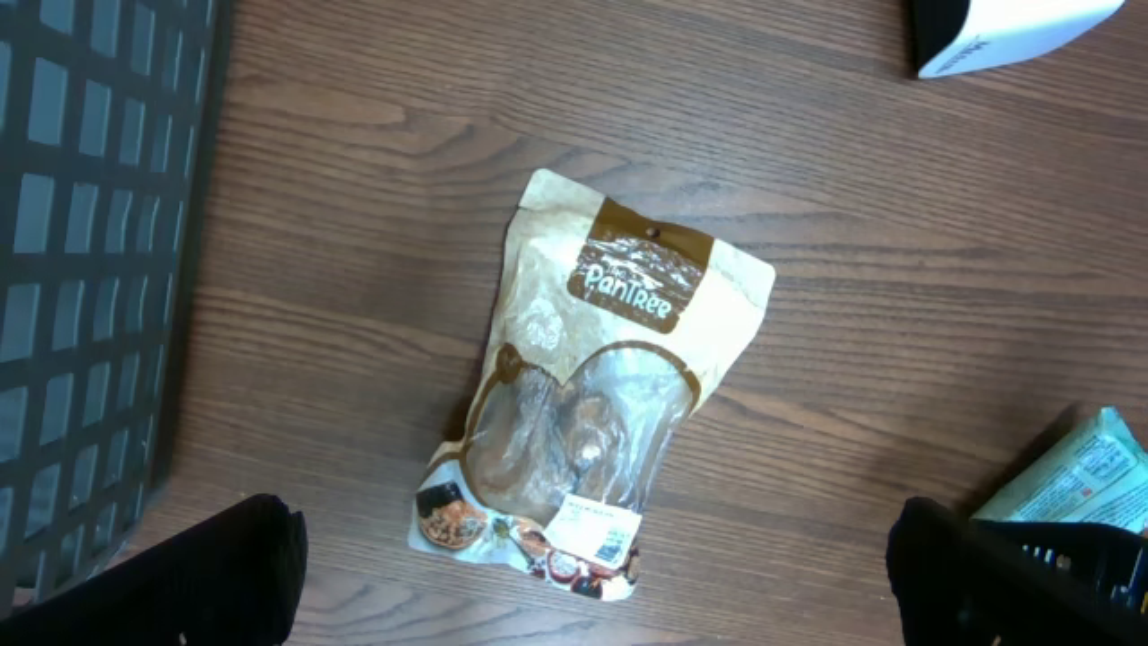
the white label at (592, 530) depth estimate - 33 cm.
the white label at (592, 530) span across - 5 cm.
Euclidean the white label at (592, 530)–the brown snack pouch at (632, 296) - 13 cm.
